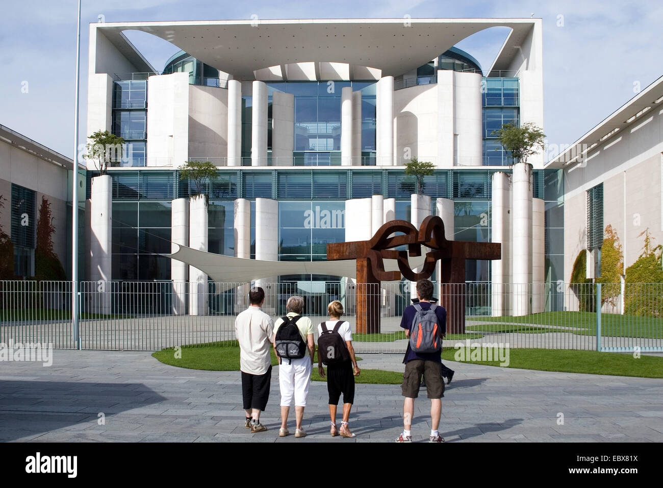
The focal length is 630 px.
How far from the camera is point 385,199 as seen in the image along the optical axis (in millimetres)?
35125

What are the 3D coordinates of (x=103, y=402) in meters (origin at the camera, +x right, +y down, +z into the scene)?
(-3.29, 2.28, 9.09)

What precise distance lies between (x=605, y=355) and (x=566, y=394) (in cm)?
537

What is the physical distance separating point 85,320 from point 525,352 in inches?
556

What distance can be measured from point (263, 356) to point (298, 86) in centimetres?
3572

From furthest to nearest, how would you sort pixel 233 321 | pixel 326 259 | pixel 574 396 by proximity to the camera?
pixel 326 259 > pixel 233 321 > pixel 574 396

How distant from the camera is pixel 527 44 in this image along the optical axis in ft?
133

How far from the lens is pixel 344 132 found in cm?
3978

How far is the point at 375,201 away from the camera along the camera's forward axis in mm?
34781

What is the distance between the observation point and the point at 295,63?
139 ft

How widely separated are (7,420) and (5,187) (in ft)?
91.3

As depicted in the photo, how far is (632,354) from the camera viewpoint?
15.0m

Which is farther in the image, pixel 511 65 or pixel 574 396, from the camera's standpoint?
pixel 511 65

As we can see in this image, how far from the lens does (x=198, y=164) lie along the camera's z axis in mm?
34812

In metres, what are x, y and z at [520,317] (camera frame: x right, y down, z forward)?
(6.56, 2.56, 21.91)

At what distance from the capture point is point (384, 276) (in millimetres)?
20625

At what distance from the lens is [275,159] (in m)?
40.5

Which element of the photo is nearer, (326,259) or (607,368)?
(607,368)

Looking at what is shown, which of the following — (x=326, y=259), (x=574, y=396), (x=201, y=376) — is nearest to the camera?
(x=574, y=396)

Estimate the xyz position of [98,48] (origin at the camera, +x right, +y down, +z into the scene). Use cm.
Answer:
(-1479, -1240, 3997)

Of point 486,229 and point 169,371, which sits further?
point 486,229

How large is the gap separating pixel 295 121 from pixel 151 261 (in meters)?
12.8

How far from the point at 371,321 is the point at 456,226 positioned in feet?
58.0
